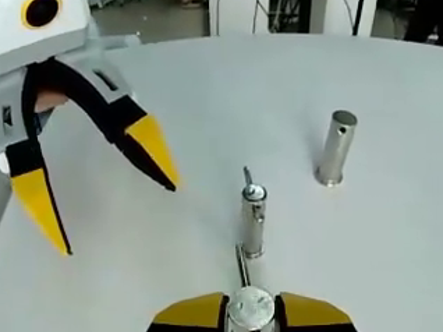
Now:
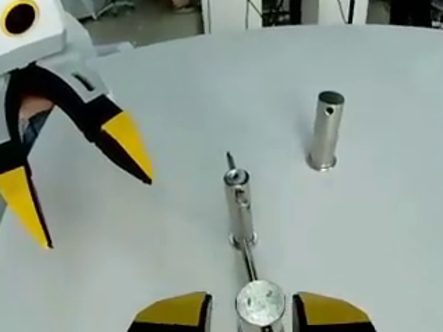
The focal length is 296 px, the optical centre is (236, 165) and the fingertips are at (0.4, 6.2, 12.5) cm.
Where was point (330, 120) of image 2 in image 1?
[341, 140]
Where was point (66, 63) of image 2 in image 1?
[86, 59]
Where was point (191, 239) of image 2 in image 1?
[201, 244]
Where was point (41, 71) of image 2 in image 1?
[60, 67]
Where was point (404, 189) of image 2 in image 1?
[406, 208]
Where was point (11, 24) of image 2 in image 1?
[32, 16]
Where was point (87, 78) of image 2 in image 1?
[109, 77]
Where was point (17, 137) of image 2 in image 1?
[34, 135]
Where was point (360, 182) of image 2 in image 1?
[364, 198]
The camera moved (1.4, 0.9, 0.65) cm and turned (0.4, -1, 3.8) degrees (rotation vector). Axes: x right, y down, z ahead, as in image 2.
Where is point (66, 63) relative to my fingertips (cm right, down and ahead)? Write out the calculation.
Match in image 1: (86, 59)
Lens distortion: too large to triangulate
Estimated depth: about 18.5 cm
Right of the camera: about -12.8 cm
Down from the camera: about -7.6 cm
Offset = (right, down, depth) - fingertips = (-12.8, -7.6, 18.5) - (0.4, 6.2, 12.5) = (-13.2, -13.8, 6.0) cm
Between the fingers? no
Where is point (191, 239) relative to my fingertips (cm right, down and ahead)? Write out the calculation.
Match in image 1: (201, 244)
Lens distortion: small
Corrected for the turn = (201, 244) rotated by (-0.4, 1, -3.8) degrees = (212, 248)
Disparity in x = 212 - 191 = 21 px
Pixels from centre = 212 - 236 = -24 px
Depth = (focal length * move right - pixels from centre * move ahead) / disparity = (296 * 1.4 - (-24) * 0.65) / 21 = (414.4 - (-15.6)) / 21 = 430 / 21 = 20.5 cm
Right of the camera: about -3.2 cm
Down from the camera: about 5.3 cm
Offset = (right, down, depth) - fingertips = (-3.2, 5.3, 20.5) - (0.4, 6.2, 12.5) = (-3.6, -0.9, 8.0) cm
Between the fingers? no
